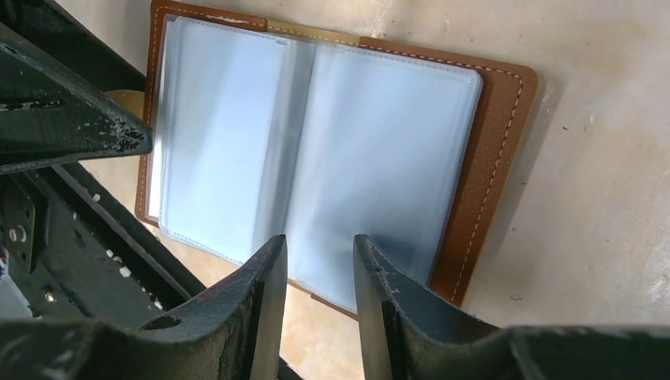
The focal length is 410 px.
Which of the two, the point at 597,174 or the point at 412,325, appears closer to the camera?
the point at 412,325

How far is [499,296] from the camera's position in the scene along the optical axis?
0.132m

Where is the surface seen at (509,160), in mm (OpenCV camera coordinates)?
(52, -9, 121)

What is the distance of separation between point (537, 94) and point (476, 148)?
2.3 centimetres

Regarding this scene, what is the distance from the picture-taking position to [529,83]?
116mm

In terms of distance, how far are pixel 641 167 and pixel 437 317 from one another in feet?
0.245

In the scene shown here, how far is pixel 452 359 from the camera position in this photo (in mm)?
45

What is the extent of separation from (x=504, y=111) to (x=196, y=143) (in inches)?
4.85

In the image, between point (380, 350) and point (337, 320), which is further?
point (337, 320)

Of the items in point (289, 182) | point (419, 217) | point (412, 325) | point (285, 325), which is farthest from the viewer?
point (285, 325)

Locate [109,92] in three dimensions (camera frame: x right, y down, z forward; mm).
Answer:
(-110, -47, 194)

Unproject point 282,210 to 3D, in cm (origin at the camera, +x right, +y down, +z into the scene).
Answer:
(-2.1, 0.8, 16.4)

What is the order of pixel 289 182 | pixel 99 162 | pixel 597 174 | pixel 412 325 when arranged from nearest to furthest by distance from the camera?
pixel 412 325 < pixel 597 174 < pixel 289 182 < pixel 99 162

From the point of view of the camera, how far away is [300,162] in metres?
0.156

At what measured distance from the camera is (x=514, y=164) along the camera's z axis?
0.123 metres

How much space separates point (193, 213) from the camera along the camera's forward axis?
0.184m

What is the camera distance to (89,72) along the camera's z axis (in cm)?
18.7

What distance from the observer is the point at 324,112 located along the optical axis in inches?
5.79

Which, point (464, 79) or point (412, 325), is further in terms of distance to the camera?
point (464, 79)

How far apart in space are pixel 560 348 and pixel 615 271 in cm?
10.2

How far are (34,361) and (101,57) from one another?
0.629ft

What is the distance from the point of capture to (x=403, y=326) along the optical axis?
7.2 centimetres

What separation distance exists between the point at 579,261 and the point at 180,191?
158 millimetres
